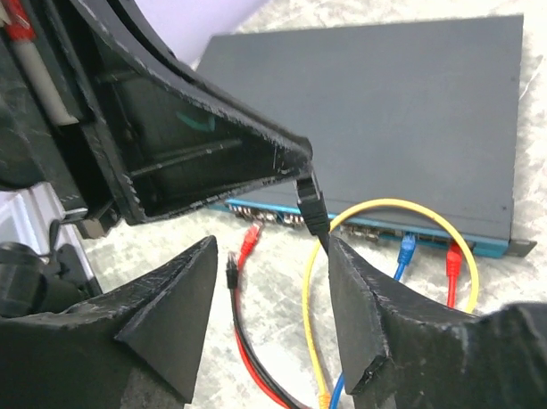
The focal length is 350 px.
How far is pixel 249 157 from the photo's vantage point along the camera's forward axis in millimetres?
163

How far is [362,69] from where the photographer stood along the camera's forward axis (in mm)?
441

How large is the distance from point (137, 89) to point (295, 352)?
30.6 cm

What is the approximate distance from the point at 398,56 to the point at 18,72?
1.373ft

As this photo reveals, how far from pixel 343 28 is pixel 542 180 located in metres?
0.317

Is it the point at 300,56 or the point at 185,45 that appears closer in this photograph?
the point at 300,56

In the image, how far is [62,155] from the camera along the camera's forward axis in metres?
0.134

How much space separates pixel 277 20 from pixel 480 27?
1.112 ft

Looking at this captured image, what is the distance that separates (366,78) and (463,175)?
0.174 meters

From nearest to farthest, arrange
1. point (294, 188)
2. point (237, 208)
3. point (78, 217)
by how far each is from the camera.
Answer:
point (78, 217) < point (294, 188) < point (237, 208)

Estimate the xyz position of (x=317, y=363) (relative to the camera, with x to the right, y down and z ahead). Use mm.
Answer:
(42, 154, 339)

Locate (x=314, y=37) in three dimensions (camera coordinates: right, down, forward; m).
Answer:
(0.059, -0.240, 0.499)

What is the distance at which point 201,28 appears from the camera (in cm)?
65.5

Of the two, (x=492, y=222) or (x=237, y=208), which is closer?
(x=492, y=222)

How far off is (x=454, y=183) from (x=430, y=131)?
0.220 feet

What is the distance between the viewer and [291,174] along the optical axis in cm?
16.9

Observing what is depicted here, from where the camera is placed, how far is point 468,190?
33.0 centimetres

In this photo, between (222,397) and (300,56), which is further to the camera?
(300,56)

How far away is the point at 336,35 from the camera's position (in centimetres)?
48.6

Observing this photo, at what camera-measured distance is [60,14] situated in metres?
0.120

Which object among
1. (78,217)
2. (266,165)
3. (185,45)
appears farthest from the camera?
(185,45)

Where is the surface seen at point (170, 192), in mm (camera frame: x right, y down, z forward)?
(-49, -6, 168)

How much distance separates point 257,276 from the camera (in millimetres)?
415
